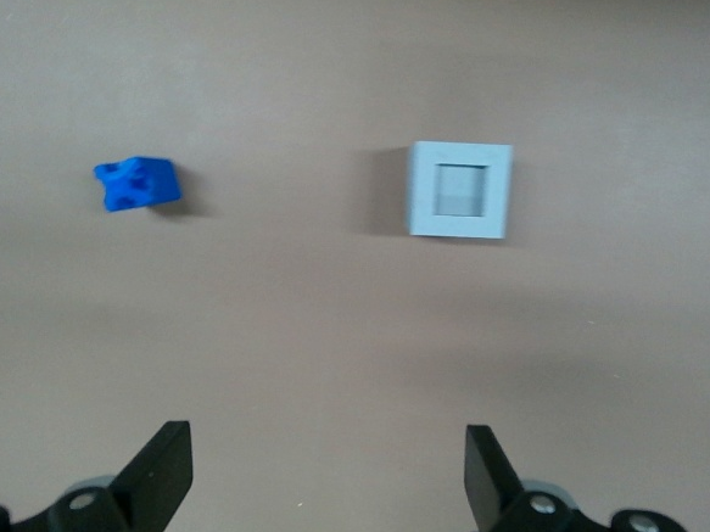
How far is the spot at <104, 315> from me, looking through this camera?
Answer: 0.557 m
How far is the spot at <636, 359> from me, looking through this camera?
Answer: 0.567 m
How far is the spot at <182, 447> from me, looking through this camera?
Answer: 0.134 m
